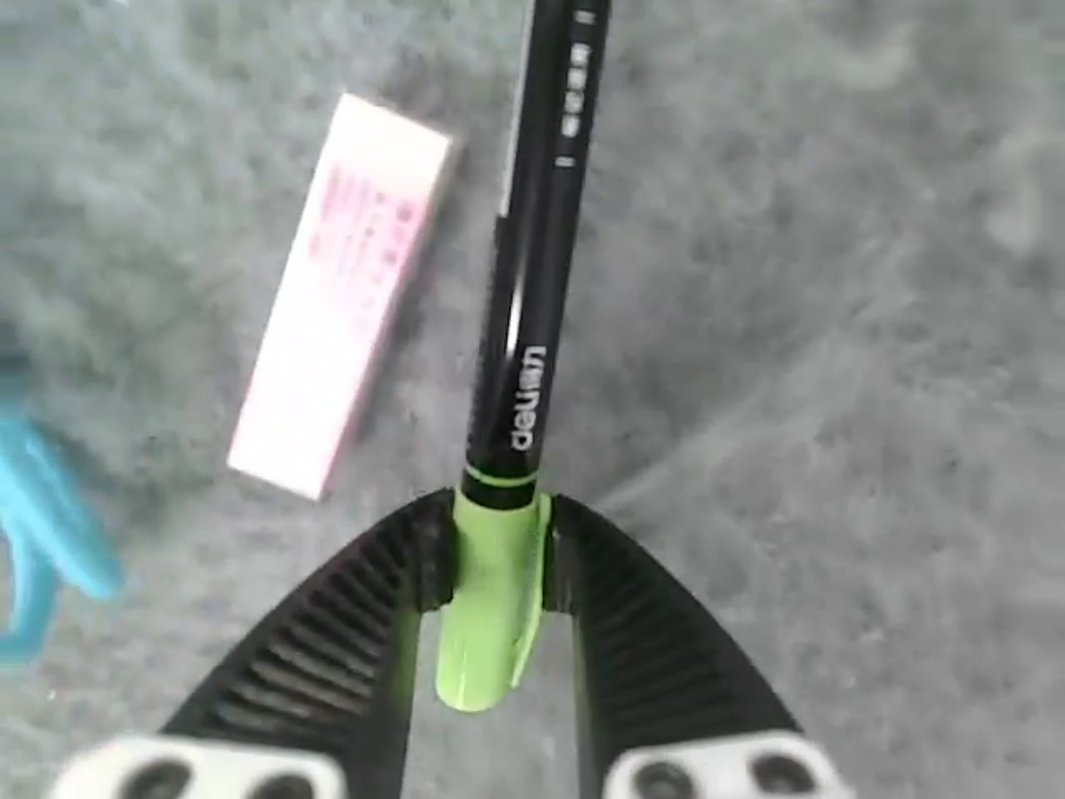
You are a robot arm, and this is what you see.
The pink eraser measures 0.7 in across.
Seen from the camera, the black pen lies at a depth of 3.9 in.
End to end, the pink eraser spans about 2.4 in.
